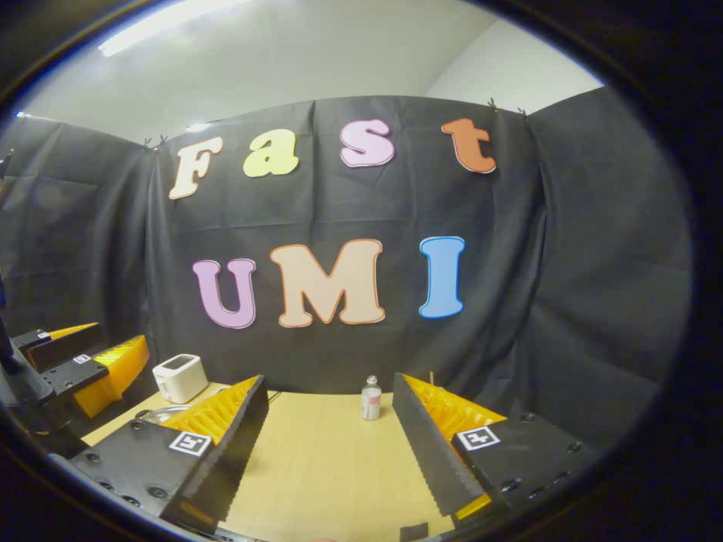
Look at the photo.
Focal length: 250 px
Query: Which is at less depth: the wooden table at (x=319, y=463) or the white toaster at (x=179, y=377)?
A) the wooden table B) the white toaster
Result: A)
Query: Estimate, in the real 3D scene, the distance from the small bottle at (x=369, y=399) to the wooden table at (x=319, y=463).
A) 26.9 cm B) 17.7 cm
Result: A)
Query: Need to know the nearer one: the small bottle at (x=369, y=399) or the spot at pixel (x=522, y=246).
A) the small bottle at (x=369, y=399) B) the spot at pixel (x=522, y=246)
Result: A)
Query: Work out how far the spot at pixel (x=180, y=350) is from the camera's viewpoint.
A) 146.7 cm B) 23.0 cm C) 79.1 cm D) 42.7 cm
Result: C)
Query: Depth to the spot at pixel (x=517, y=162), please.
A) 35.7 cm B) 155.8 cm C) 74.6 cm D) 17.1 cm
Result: C)
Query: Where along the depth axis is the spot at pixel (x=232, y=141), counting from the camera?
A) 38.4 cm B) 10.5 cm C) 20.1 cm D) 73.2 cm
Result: D)
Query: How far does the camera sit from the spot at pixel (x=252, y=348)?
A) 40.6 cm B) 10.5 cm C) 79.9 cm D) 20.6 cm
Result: C)
